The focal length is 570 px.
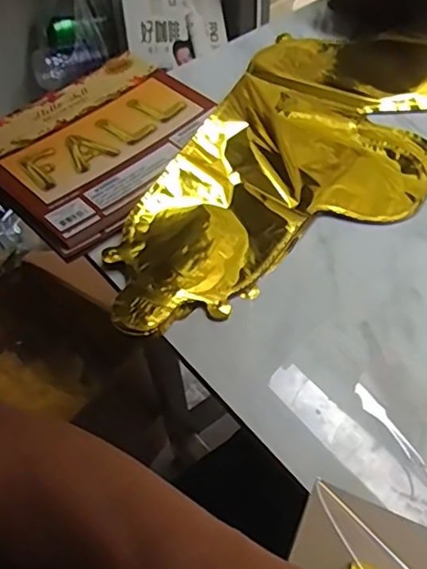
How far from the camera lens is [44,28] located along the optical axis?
3.178ft

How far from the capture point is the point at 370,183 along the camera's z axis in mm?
465

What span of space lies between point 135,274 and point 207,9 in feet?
2.534

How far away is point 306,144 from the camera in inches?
19.19

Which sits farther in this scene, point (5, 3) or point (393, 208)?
point (5, 3)

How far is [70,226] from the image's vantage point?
0.429m

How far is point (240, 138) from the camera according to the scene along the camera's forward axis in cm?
48.7

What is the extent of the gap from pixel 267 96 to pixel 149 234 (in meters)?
0.195

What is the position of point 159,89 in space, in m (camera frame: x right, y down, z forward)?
(-0.049, -0.180, 0.528)

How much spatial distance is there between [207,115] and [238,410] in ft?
0.890

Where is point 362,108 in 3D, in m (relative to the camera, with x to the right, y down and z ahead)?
(0.140, -0.165, 0.533)

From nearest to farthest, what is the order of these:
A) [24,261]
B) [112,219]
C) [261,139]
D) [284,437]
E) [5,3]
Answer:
1. [284,437]
2. [112,219]
3. [261,139]
4. [24,261]
5. [5,3]

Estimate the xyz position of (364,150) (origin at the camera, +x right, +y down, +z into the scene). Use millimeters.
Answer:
(131, -116, 489)

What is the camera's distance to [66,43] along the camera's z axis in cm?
97.9

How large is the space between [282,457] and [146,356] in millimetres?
415

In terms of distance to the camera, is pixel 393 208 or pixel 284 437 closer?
pixel 284 437

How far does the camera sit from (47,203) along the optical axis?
0.445m

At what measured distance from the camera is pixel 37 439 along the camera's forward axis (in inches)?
10.41

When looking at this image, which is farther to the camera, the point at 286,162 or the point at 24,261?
the point at 24,261

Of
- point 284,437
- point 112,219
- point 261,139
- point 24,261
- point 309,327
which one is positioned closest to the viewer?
point 284,437

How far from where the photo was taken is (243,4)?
1.034 metres

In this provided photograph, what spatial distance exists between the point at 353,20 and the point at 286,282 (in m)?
0.354

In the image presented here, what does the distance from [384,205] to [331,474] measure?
222 mm
